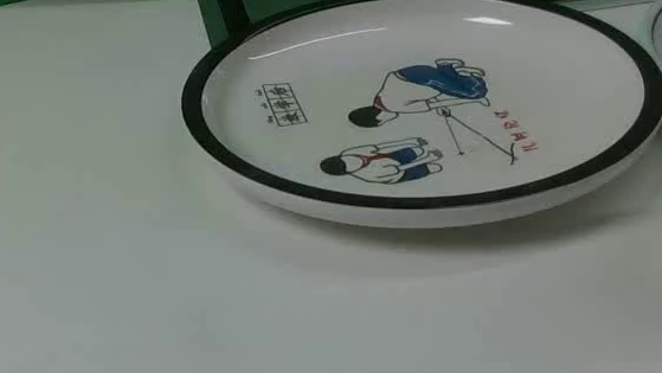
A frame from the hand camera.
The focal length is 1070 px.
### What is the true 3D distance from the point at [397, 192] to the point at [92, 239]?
About 0.113 m

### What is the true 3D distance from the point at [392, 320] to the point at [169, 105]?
About 0.180 m

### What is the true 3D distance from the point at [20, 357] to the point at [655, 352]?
About 0.195 m

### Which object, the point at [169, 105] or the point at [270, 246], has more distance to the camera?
The point at [169, 105]

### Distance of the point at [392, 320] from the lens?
About 0.344 m

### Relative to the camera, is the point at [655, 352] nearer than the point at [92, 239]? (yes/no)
Yes

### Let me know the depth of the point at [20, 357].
About 0.332 m

